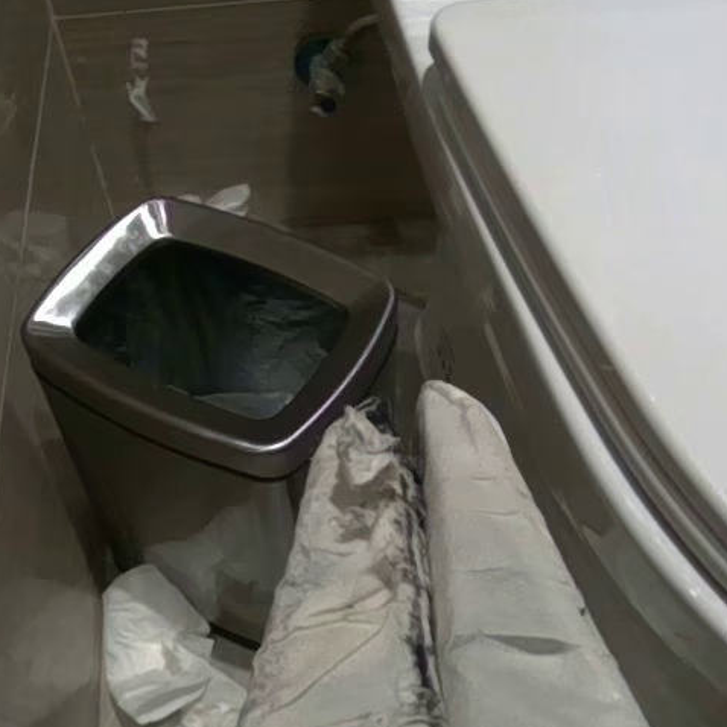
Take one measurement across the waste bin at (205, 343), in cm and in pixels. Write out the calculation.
True span ≈ 28.0 cm
Edge pixels: (112, 547), (260, 224)
Span in pixels = √((260 − 112)² + (547 − 224)²) = 355 px
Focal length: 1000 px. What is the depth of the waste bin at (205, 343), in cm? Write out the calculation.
Depth = focal length × true span ÷ span in pixels = 1000 × 28.0 ÷ 355 = 78.9 cm
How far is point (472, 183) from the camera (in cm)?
51.2
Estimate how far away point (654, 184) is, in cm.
46.4
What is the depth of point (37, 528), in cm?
69.5
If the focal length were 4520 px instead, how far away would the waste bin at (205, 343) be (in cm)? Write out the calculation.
Depth = focal length × true span ÷ span in pixels = 4520 × 28.0 ÷ 355 = 356.5 cm
